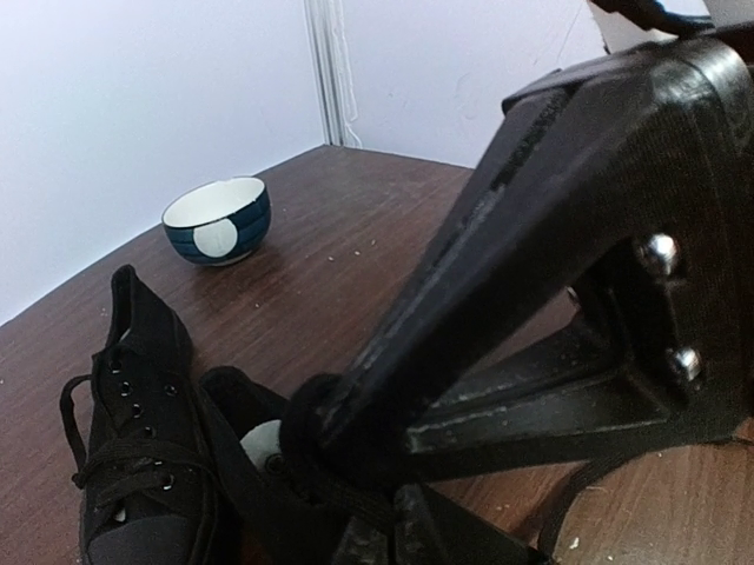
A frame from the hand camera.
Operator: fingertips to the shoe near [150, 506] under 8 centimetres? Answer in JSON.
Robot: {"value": false}
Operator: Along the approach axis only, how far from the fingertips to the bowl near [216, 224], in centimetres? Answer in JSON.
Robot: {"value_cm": 25.7}
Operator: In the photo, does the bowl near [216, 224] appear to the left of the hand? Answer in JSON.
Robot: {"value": true}
